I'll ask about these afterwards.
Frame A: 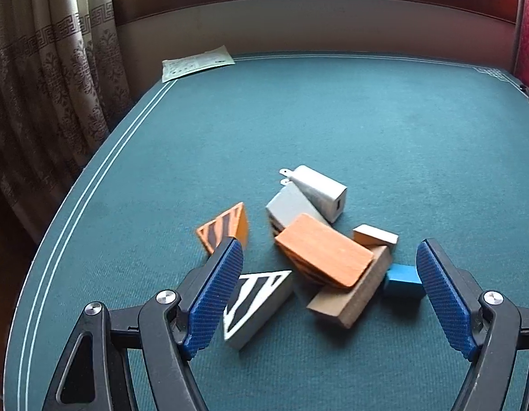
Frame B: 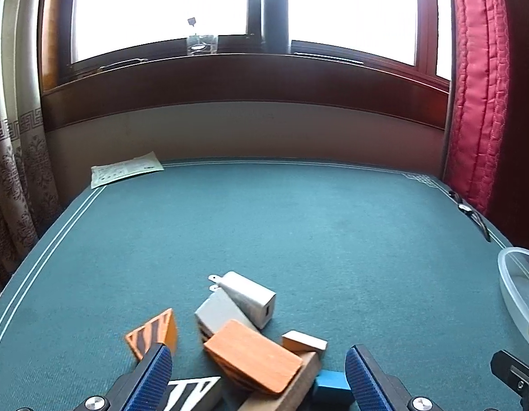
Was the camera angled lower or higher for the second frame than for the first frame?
higher

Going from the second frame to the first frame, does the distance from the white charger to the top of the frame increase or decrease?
decrease

